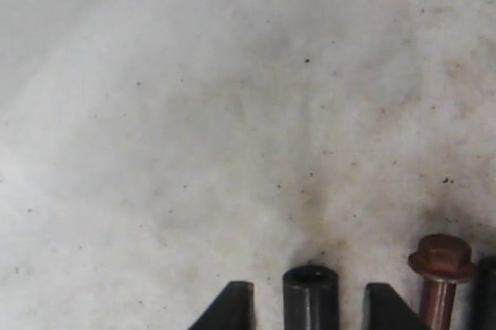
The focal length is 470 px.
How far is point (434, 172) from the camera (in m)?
0.151
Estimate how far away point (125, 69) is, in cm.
14.1
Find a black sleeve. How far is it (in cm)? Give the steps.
Location: (311, 326)
Edge pixels: (283, 328), (339, 327)
Size in pixels = √((339 - 283)² + (328 - 327)²) = 56 px
True size ≈ 1.7 cm
Depth = focal length × true size / size in pixels = 470 × 1.7 / 56 = 14.3 cm
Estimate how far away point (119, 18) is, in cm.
13.9
